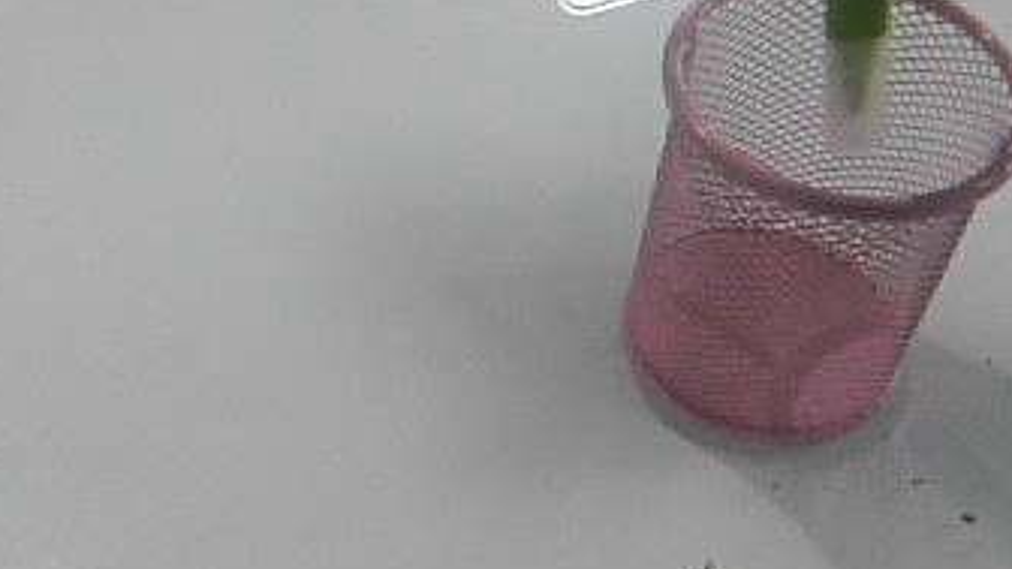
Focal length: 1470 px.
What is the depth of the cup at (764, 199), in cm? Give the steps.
Real span ≈ 7.4 cm
Opposite edges: (656, 181), (962, 233)
Apparent span = sqrt((962 - 656)^2 + (233 - 181)^2) = 310 px
Depth = focal length * real span / apparent span = 1470 * 7.4 / 310 = 35.1 cm
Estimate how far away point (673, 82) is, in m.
0.354
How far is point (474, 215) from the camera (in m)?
0.462
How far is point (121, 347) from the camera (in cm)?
42.7
